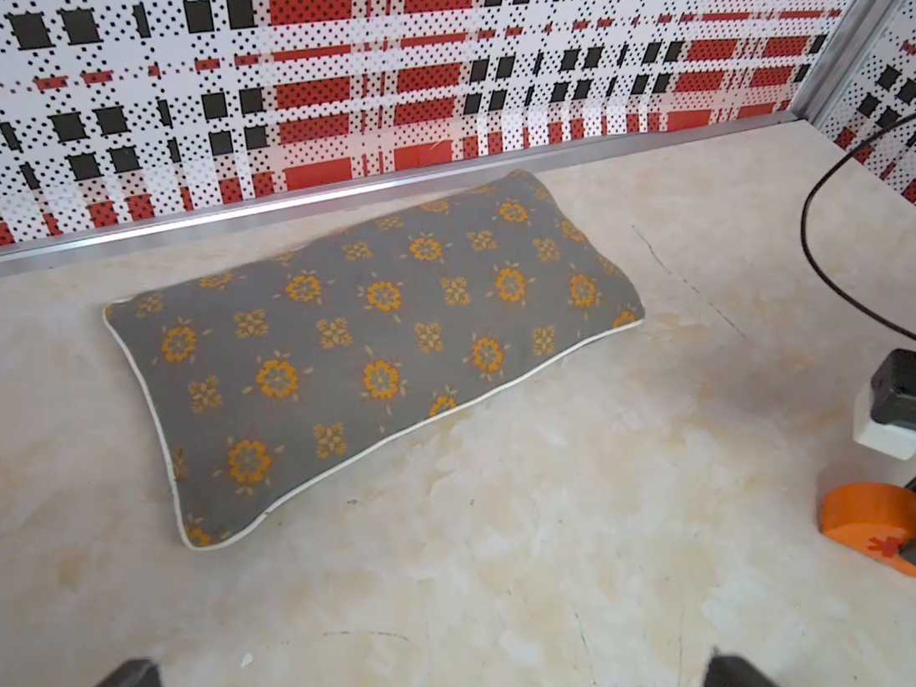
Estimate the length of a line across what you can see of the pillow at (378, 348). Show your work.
Real span ≈ 34.7 cm
Opposite edges: (156, 428), (614, 265)
Apparent span = sqrt((614 - 156)^2 + (428 - 265)^2) = 486 px
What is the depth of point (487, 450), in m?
0.390
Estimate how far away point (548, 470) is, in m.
0.388
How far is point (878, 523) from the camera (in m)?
0.365
